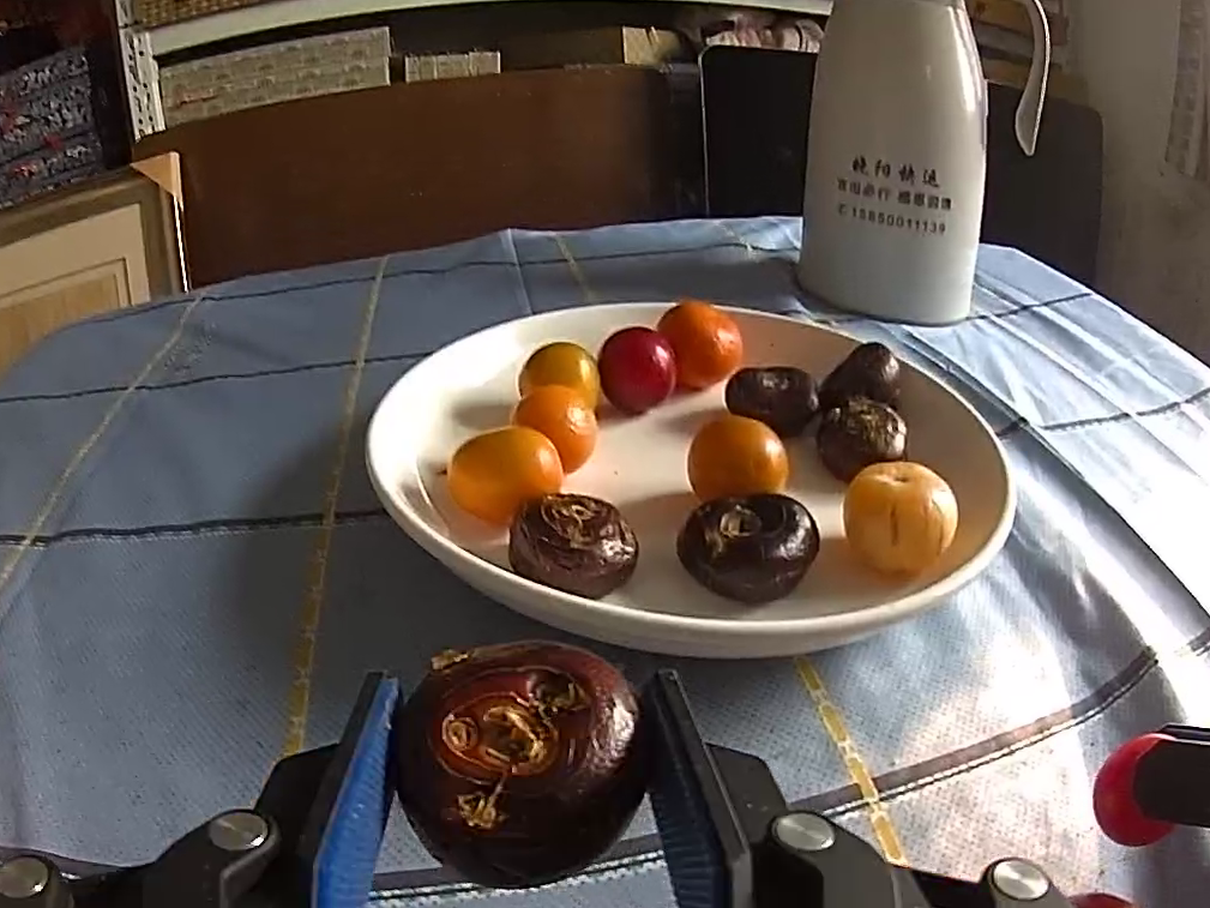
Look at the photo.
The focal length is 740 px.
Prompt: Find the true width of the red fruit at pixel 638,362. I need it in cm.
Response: 3.6

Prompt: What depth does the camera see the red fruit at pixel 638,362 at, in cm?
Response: 32.4

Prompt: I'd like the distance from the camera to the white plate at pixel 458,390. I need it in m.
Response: 0.335

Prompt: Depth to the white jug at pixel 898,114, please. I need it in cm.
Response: 38.9

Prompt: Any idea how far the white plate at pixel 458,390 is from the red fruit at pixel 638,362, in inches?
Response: 3.3

